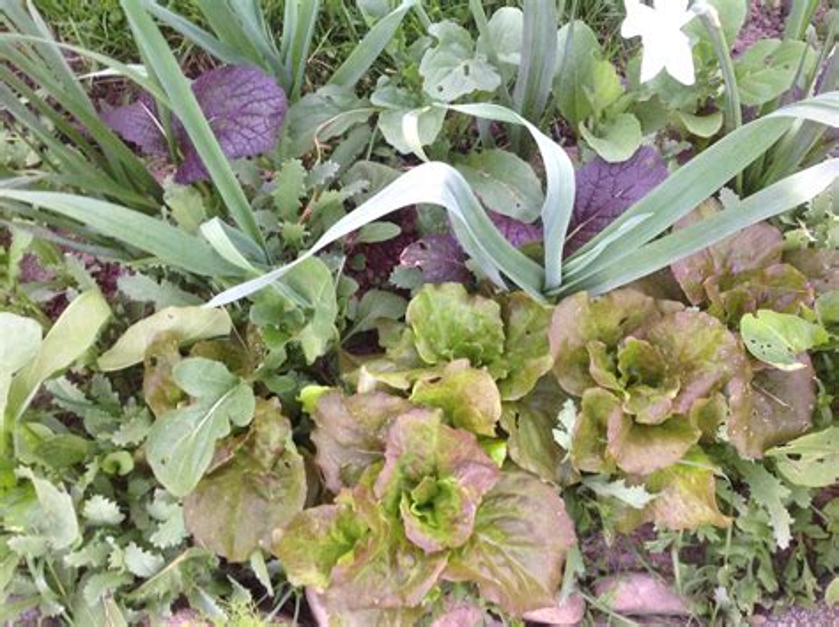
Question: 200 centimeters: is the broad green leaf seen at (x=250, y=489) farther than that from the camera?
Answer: No

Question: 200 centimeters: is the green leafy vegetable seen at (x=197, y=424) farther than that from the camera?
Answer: No

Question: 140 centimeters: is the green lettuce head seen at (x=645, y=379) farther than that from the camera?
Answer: No

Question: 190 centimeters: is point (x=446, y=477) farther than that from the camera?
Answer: No

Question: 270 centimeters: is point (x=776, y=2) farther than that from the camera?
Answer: No

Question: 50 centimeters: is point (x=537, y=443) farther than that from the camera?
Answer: Yes

